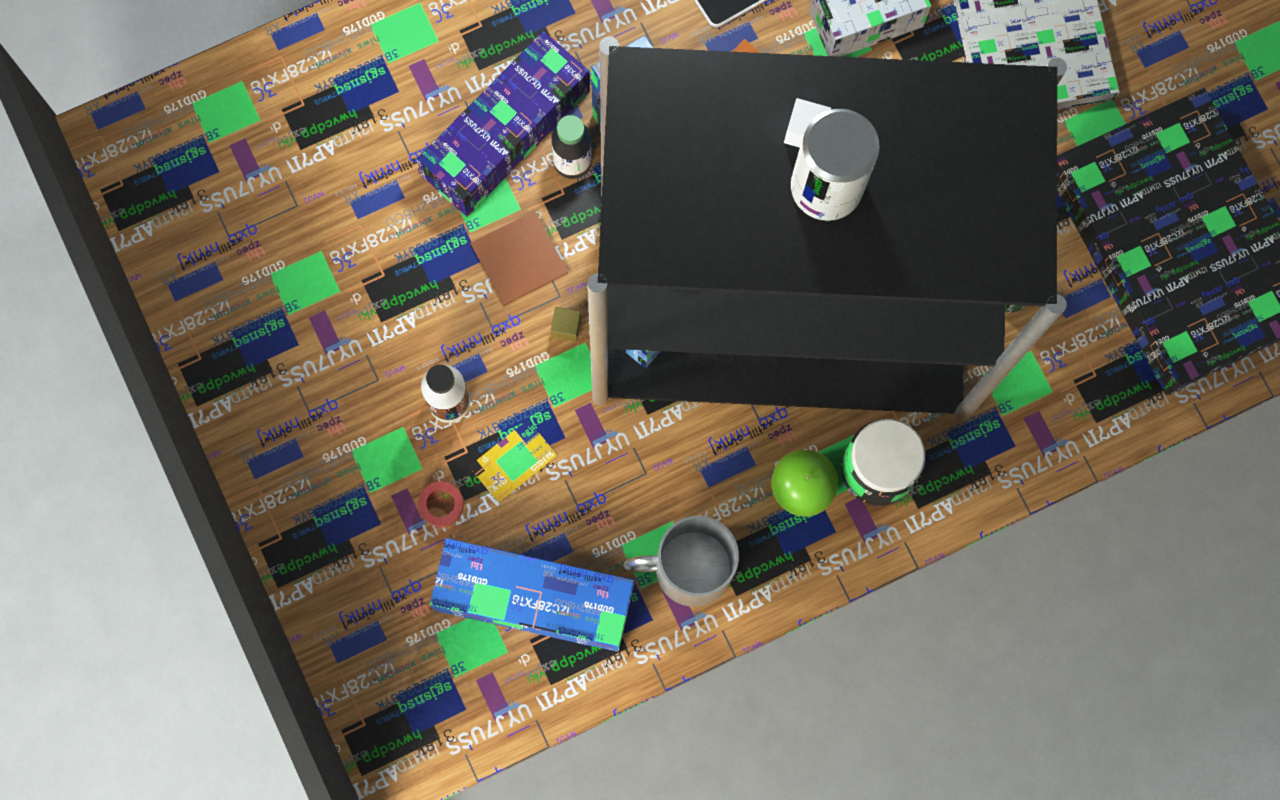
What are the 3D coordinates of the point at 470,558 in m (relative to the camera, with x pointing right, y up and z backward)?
(-0.185, -0.173, -2.241)

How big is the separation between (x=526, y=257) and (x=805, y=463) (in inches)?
16.07

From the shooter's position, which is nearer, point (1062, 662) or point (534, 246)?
point (534, 246)

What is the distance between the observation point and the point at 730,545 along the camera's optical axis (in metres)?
2.246

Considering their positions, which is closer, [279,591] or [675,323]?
[675,323]

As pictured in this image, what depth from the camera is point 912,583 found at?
2.944 metres

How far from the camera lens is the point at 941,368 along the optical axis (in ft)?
7.723

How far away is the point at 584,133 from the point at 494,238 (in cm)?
17.1

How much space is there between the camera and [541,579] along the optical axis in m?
2.238

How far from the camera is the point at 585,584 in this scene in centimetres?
223.7

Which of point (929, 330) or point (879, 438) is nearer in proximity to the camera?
point (929, 330)

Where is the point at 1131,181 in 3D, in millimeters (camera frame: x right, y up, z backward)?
(565, 251, -2356)

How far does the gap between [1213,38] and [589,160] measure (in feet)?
2.505

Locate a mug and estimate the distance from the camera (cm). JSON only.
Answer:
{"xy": [692, 561], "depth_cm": 231.2}

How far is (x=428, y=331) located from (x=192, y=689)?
0.822 metres

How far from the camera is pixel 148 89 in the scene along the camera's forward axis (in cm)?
241.9

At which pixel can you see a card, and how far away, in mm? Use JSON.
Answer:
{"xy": [513, 461], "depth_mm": 2335}

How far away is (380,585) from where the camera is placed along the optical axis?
230.5 cm

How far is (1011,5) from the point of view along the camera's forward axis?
2.427 m
